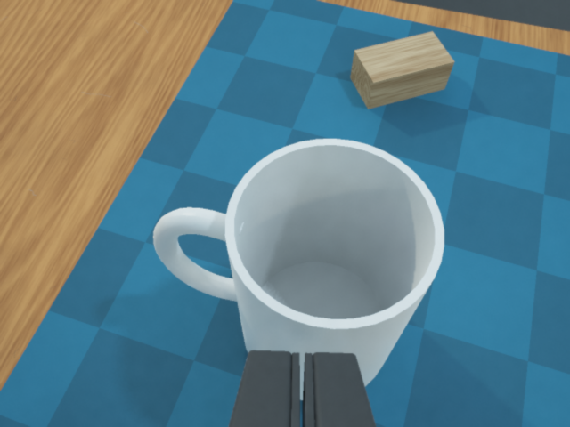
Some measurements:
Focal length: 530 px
[request] Which of the two, the mug seen at 319,250 or the block seen at 401,69, is further from the camera? Reply in plain English.
[reply] Probably the block.
[request] Which is at a greater distance from the camera, the spot at pixel 7,24 or the spot at pixel 529,316? Reply in plain English.
[reply] My answer is the spot at pixel 7,24.
[request] depth from camera for the spot at pixel 421,360
Reply in plain English.
[reply] It's 26.1 centimetres away.
[request] What's the as-the-crow-flies distance from the block seen at 401,69 to the mug seen at 319,250? Reply in plain English.
[reply] Around 13.5 centimetres, point to point.
[request] Depth estimate for the spot at pixel 183,266, please. Reply in plain English.
[reply] Approximately 23.8 centimetres.
[request] Which object, the spot at pixel 535,7 or the spot at pixel 560,384, has more distance to the camera? Reply in plain English.
[reply] Farther: the spot at pixel 535,7
[request] distance from camera to the spot at pixel 512,169? Reply in plain English.
[reply] The depth is 32.2 centimetres.
[request] Kindly provide the distance between the spot at pixel 183,266 and the spot at pixel 529,316. Reply in plain English.
[reply] Straight line: 17.7 centimetres.
